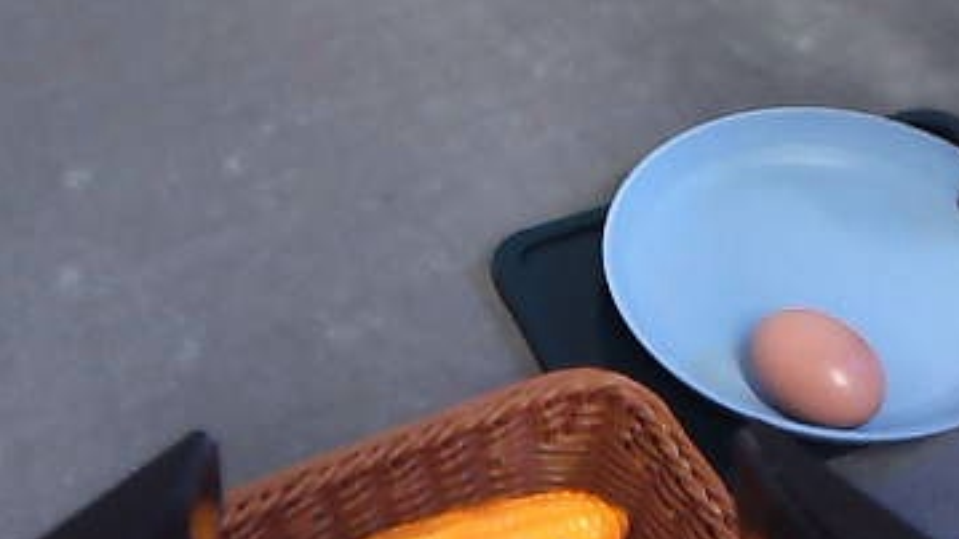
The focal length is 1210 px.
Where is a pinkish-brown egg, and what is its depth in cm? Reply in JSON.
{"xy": [816, 366], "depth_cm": 51.0}
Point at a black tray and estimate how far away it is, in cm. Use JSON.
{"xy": [548, 268], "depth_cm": 59.9}
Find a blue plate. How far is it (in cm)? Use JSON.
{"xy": [802, 206], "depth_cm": 62.5}
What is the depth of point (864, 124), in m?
0.641
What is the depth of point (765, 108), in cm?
69.2
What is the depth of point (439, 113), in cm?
69.3
